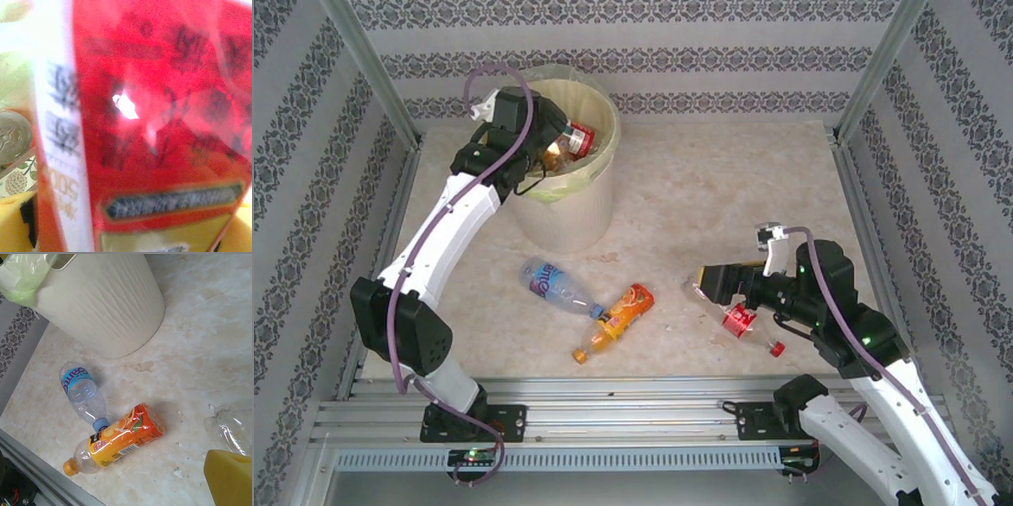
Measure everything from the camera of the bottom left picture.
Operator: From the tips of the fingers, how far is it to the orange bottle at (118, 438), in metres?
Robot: 0.251m
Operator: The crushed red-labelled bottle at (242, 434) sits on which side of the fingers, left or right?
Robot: right
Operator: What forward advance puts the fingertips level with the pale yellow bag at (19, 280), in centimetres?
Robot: 25.7cm
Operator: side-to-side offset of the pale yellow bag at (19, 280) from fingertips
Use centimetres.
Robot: 11.8cm to the left
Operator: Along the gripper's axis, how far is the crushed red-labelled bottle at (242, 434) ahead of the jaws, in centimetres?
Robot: 14.6cm
